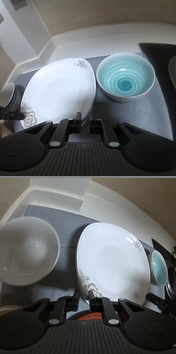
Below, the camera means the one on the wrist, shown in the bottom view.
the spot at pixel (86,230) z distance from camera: 213 millimetres.
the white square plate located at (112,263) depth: 240 millimetres.
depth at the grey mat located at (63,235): 222 millimetres.
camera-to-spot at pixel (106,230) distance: 244 millimetres.
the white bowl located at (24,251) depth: 177 millimetres.
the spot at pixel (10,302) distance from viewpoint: 141 millimetres.
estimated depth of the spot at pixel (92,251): 221 millimetres.
